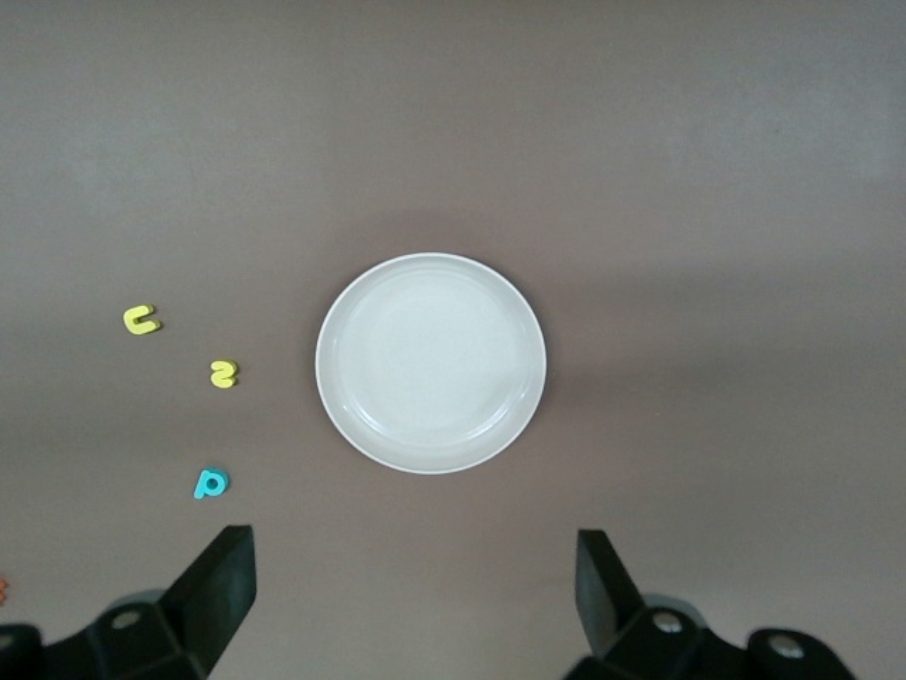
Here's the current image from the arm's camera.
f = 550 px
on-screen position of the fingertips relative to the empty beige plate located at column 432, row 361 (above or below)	below
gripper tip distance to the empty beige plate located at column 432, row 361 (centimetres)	33.0
